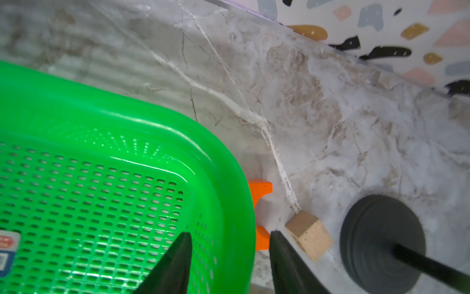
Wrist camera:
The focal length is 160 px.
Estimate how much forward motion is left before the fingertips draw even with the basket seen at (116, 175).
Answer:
Around 7.0 centimetres.
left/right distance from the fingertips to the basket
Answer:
Left by 11.5 centimetres.
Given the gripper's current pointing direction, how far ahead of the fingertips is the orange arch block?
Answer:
Around 6.5 centimetres.
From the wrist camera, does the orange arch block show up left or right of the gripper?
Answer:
Right.
